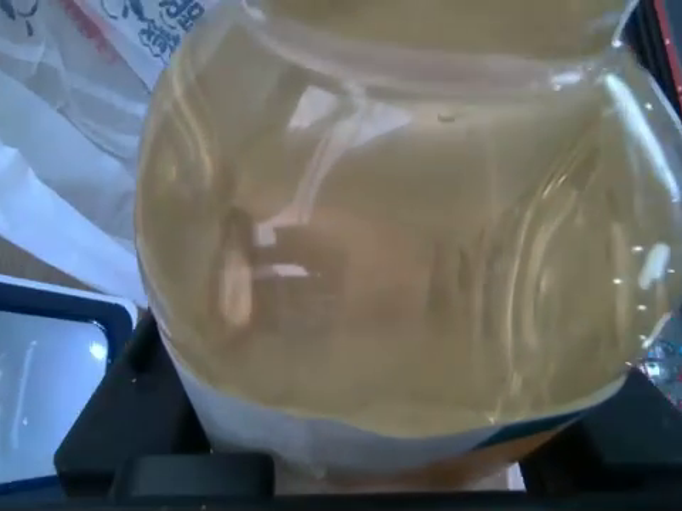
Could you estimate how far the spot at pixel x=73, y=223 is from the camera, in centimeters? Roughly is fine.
Looks like 21 cm.
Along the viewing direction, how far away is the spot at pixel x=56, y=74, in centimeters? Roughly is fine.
About 27 cm from the camera.
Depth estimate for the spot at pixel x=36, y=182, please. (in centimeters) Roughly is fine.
I'd estimate 19 cm.
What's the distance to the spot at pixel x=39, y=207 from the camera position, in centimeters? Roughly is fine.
It's roughly 19 cm from the lens.
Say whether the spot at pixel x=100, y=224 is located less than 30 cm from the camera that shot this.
yes
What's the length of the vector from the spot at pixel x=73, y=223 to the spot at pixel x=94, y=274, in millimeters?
approx 29 mm
